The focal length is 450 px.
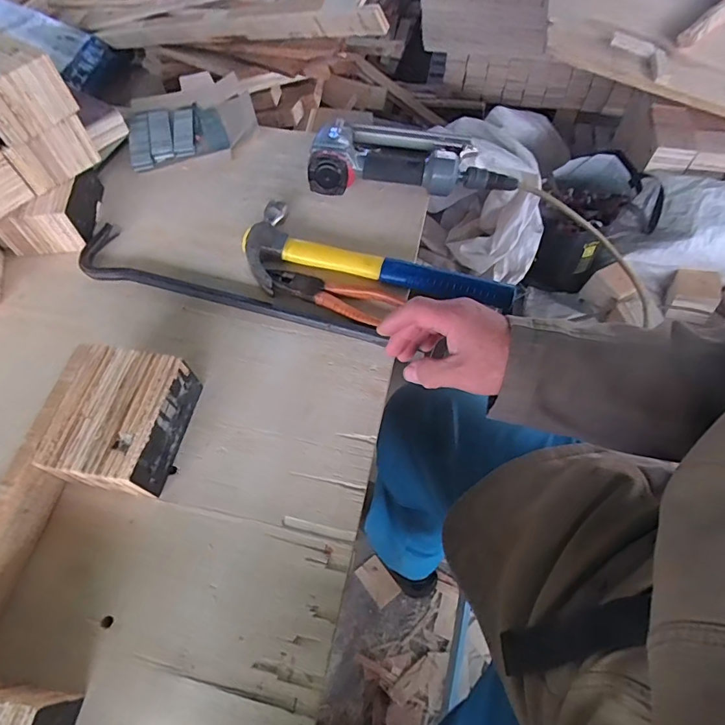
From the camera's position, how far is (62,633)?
364 millimetres

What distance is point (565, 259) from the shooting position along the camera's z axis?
42.59 inches

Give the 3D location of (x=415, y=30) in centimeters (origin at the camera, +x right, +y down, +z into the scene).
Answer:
(17.8, -112.2, 151.4)

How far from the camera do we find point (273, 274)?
1.768 ft

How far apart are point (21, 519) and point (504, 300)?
0.52 m

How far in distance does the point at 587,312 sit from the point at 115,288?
103.7 cm

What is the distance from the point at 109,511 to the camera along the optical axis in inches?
16.30

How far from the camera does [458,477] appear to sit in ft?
1.89

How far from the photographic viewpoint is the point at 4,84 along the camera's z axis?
449 millimetres

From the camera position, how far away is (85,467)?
37.5 centimetres

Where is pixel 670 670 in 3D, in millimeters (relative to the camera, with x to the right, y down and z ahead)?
(129, 129, 188)

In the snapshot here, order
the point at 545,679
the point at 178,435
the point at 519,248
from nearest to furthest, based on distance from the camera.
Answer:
the point at 545,679 < the point at 178,435 < the point at 519,248

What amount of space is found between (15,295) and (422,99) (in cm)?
120.7

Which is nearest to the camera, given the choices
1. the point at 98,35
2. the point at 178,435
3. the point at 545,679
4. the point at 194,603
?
the point at 545,679

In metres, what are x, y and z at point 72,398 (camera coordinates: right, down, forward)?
(-0.260, 0.032, 0.402)

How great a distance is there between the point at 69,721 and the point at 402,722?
2.361 ft

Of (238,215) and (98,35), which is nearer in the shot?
(238,215)

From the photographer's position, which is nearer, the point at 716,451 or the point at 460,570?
the point at 716,451

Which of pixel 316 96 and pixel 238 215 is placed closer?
pixel 238 215

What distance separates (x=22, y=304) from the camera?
0.53m

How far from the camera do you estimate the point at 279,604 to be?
1.239 feet

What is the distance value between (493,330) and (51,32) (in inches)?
56.89

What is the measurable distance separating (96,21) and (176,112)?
3.341ft
